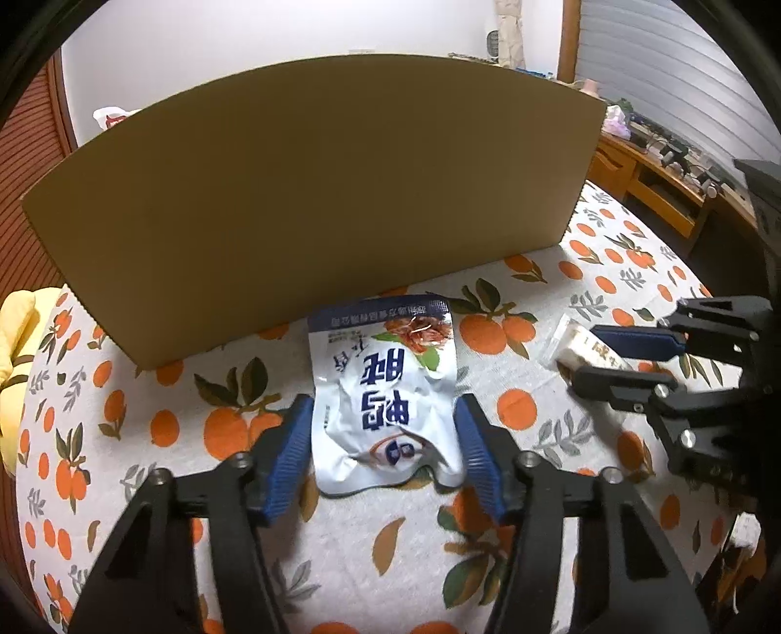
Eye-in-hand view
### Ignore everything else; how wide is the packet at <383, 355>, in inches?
2.3

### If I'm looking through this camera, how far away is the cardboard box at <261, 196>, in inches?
3.7

